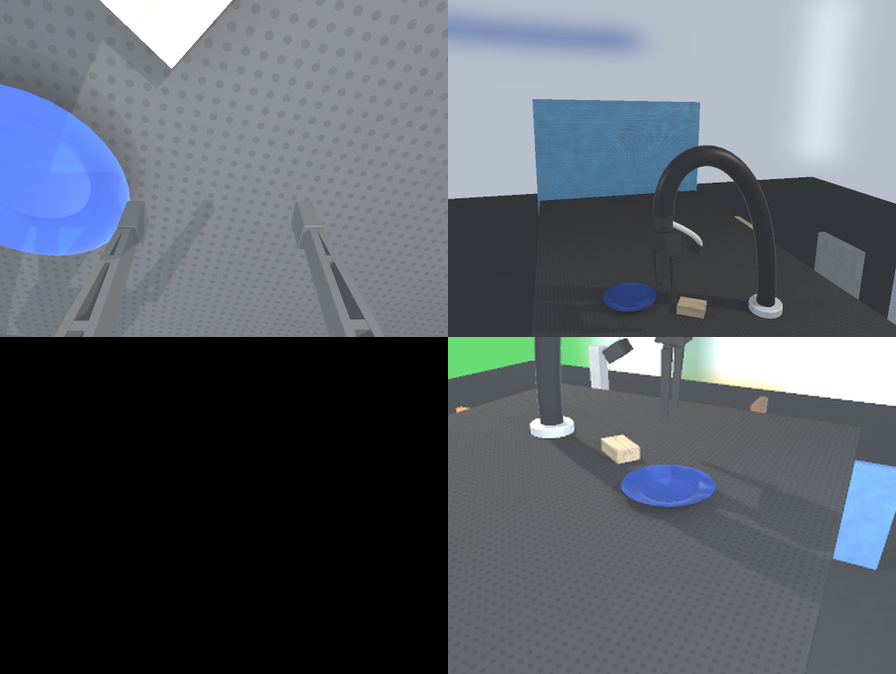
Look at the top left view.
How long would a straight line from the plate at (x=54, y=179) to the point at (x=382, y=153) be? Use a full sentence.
The segment joining the plate at (x=54, y=179) and the point at (x=382, y=153) has a length of 24.2 cm.
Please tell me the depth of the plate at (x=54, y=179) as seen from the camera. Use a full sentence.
In this image, the depth of the plate at (x=54, y=179) is roughly 20.6 cm.
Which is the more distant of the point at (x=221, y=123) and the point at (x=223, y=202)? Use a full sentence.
For the point at (x=221, y=123) versus the point at (x=223, y=202), the deeper object is the point at (x=223, y=202).
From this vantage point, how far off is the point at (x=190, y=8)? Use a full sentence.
In this image, the depth of the point at (x=190, y=8) is roughly 12.8 cm.
